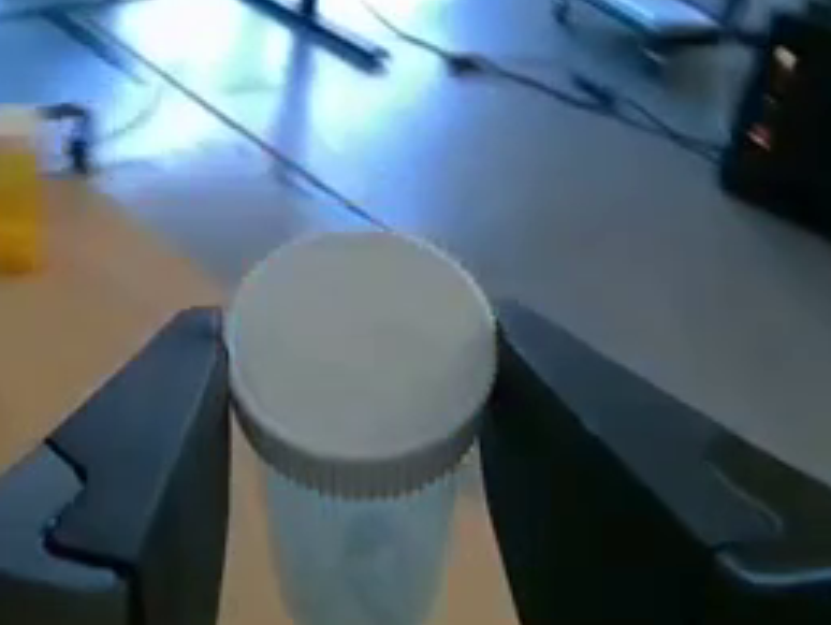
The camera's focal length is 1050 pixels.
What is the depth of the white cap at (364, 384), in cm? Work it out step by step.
Real size ≈ 2.4 cm
Opposite edges: (348, 233), (377, 492)
Size in pixels = √((377 - 348)² + (492 - 233)²) = 261 px
Distance = focal length · real size / size in pixels = 1050 · 2.4 / 261 = 9.7 cm
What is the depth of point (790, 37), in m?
2.490
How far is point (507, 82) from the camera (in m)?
3.185
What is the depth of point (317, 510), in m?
0.101
